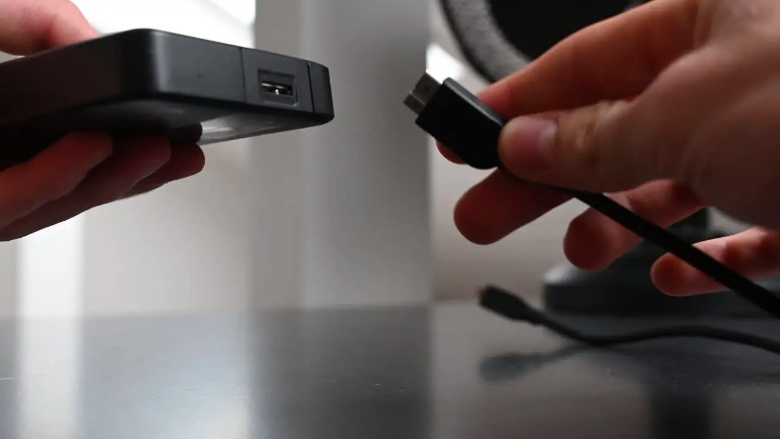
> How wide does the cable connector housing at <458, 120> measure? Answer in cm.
~1.7 cm
